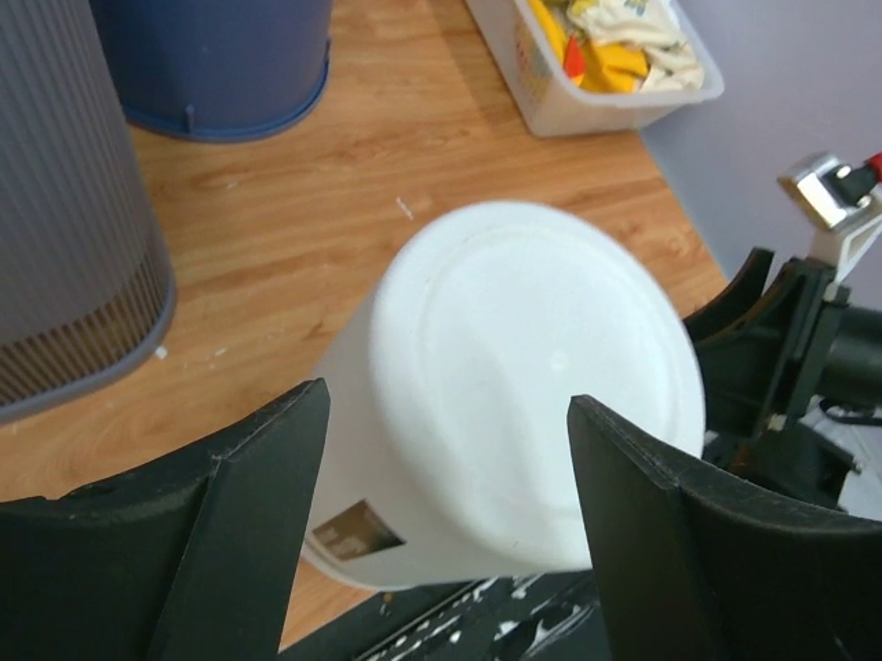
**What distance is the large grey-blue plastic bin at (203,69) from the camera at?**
405 mm

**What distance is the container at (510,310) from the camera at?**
218 mm

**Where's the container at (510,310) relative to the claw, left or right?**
Right

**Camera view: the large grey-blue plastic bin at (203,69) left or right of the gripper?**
Left

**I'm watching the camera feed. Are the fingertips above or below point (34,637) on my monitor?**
Above

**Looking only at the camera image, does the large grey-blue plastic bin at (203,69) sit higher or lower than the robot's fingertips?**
Higher

